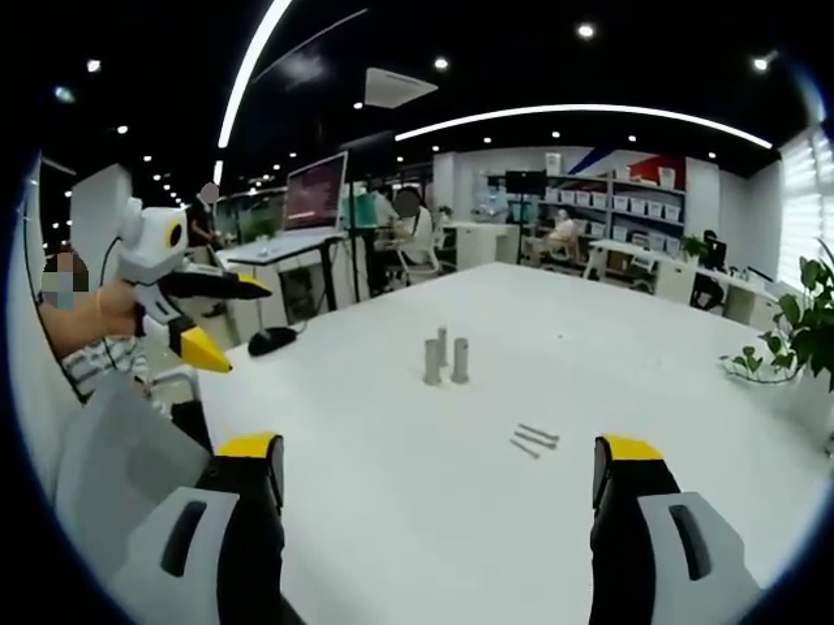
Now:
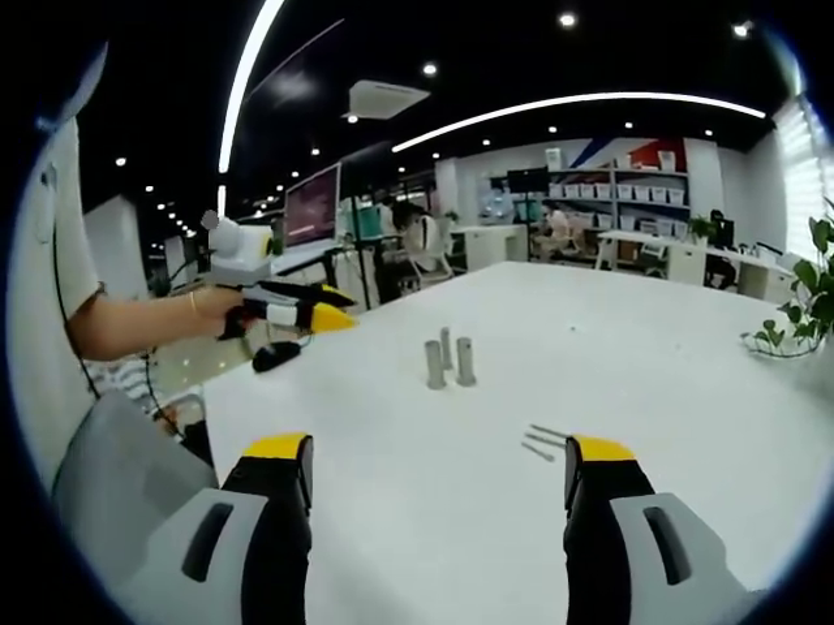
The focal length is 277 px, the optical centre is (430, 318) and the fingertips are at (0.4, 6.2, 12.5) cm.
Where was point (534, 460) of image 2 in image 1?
[522, 458]
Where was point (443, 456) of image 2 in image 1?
[438, 449]
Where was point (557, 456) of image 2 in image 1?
[543, 454]
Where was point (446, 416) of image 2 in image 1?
[438, 411]
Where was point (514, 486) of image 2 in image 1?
[504, 480]
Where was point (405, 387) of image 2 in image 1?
[400, 380]
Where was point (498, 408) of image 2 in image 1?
[490, 406]
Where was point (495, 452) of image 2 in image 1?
[487, 448]
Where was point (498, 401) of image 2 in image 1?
[490, 400]
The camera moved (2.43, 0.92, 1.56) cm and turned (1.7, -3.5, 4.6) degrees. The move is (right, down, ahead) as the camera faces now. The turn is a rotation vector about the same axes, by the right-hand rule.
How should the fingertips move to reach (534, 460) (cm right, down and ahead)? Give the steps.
Match in image 1: (522, 458)
Lens distortion: significant, but it mostly cancels in the depth
With the camera's turn undone = (522, 458) rotated by (-1.7, 3.5, -4.6) degrees = (555, 463)
Shift in x = 555 - 534 = 21 px
Pixels from centre = 555 - 430 = 125 px
Depth = (focal length · move right - pixels from centre · move ahead) / shift = (277 · 2.43 - 125 · 1.56) / 21 = (673.11 - 195) / 21 = 478.11 / 21 = 22.8 cm
Right of the camera ≈ 10.0 cm
Down from the camera ≈ 13.8 cm
From the fingertips = (right, down, depth) - fingertips = (10.0, 13.8, 22.8) - (0.4, 6.2, 12.5) = (9.6, 7.6, 10.3) cm
Between the fingers? no
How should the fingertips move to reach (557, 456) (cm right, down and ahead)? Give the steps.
Match in image 1: (543, 454)
Lens distortion: significant, but it mostly cancels in the depth
With the camera's turn undone = (543, 454) rotated by (-1.7, 3.5, -4.6) degrees = (577, 458)
Shift in x = 577 - 557 = 20 px
Pixels from centre = 577 - 430 = 147 px
Depth = (focal length · move right - pixels from centre · move ahead) / shift = (277 · 2.43 - 147 · 1.56) / 20 = (673.11 - 229.32) / 20 = 443.79 / 20 = 22.2 cm
Right of the camera ≈ 12.1 cm
Down from the camera ≈ 13.3 cm
From the fingertips = (right, down, depth) - fingertips = (12.1, 13.3, 22.2) - (0.4, 6.2, 12.5) = (11.7, 7.1, 9.7) cm
Between the fingers? no
